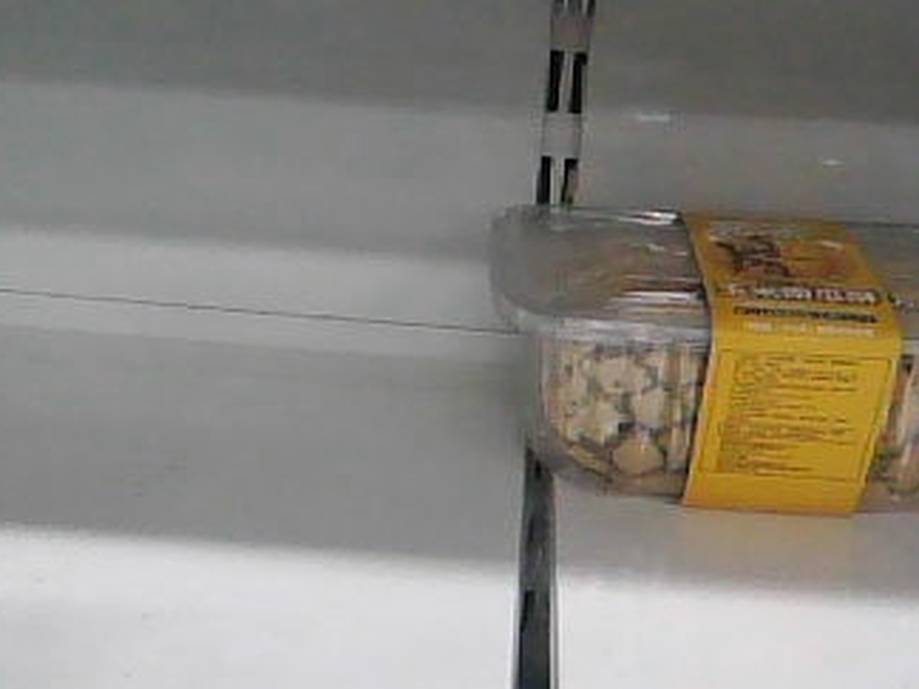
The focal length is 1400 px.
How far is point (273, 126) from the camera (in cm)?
66.8
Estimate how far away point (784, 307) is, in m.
0.542
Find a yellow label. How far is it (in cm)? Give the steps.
Position in the image: (804, 358)
Endpoints: (711, 363), (899, 365)
Size in pixels = sqrt((899 - 711)^2 + (365 - 363)^2) = 188 px
Actual size ≈ 7.1 cm
Distance = focal length * actual size / size in pixels = 1400 * 7.1 / 188 = 52.9 cm
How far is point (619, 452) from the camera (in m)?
0.580
